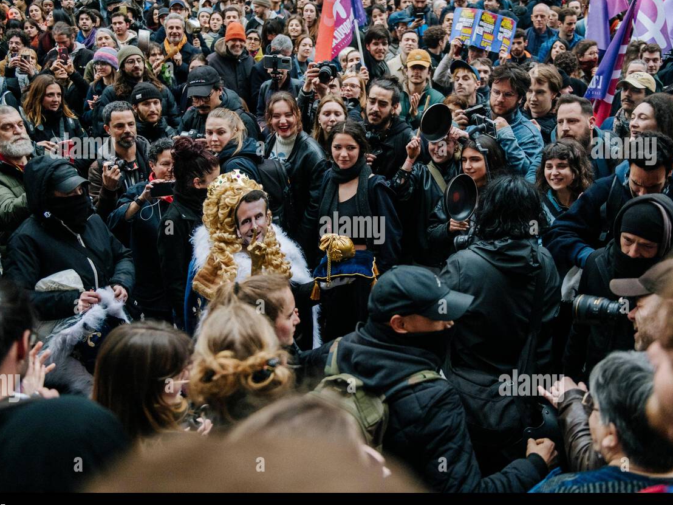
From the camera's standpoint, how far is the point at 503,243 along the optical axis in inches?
116

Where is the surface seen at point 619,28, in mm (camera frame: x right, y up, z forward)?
(2514, 1983, 6037)

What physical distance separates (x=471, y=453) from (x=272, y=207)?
9.09ft

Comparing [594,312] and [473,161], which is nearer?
[594,312]

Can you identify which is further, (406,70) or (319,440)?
(406,70)

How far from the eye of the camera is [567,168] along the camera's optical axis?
4046mm

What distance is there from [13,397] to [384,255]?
2.72 metres

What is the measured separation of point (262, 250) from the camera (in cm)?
364

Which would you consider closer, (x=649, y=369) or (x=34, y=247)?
(x=649, y=369)

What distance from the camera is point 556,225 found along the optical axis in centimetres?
381

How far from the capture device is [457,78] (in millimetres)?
5963

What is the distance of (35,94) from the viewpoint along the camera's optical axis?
6023 mm

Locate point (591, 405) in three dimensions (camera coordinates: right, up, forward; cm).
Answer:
(82, -49, 219)

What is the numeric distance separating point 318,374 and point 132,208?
83.9 inches

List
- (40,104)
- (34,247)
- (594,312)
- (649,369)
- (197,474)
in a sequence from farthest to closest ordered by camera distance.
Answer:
1. (40,104)
2. (34,247)
3. (594,312)
4. (649,369)
5. (197,474)

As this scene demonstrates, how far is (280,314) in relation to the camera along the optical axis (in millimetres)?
2753

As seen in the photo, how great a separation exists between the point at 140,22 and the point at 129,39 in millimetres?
3967

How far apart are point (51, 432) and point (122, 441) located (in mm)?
192

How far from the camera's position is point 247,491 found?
1.04 metres

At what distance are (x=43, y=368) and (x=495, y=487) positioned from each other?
1.62 meters

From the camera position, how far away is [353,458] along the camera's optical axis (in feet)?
3.71

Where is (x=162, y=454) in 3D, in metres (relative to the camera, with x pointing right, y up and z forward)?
(-0.28, -0.33, 1.11)

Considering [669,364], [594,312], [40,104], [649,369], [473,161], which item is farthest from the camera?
[40,104]
